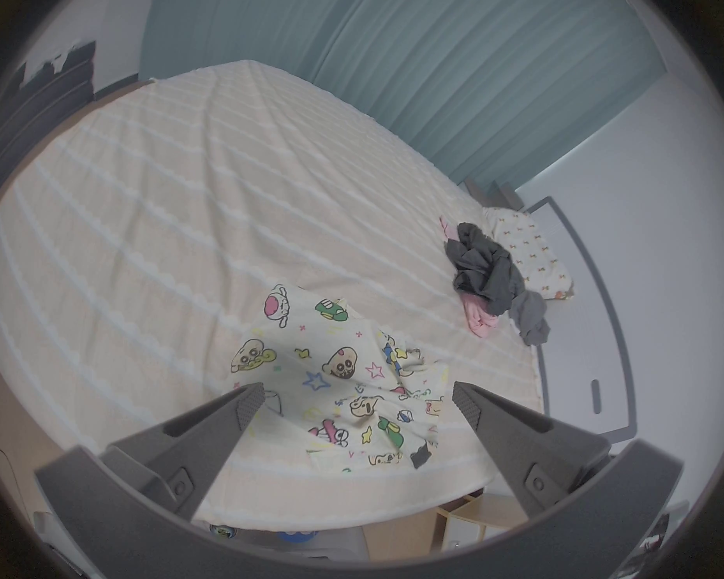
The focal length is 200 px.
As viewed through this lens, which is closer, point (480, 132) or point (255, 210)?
point (255, 210)

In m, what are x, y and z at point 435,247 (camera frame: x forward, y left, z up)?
(0.589, -0.225, 0.128)

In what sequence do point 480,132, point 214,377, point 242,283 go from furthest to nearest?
point 480,132 → point 242,283 → point 214,377

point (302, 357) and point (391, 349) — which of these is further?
point (391, 349)

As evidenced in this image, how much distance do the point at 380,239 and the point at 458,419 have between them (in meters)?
0.440

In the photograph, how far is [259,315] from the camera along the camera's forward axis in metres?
0.232

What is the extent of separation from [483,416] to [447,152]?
165.0cm

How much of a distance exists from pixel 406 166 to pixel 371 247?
582mm

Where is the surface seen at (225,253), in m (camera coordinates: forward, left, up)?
(0.250, 0.194, 0.051)

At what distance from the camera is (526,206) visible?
1.189 metres

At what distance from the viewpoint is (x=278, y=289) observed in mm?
257

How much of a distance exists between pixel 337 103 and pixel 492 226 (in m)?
1.076

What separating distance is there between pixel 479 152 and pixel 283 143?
1.479m

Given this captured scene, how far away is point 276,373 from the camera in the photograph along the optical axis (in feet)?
0.665

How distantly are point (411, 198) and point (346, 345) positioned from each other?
570mm

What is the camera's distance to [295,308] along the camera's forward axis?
0.839 ft

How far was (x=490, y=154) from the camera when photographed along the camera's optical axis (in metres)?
1.189

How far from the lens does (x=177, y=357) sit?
0.565 ft

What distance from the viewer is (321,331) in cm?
26.3

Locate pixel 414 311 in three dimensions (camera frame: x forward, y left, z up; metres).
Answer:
(0.419, -0.112, -0.047)

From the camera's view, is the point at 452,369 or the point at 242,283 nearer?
the point at 242,283

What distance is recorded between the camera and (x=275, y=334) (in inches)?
8.94

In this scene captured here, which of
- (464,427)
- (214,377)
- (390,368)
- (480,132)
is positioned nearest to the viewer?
(214,377)
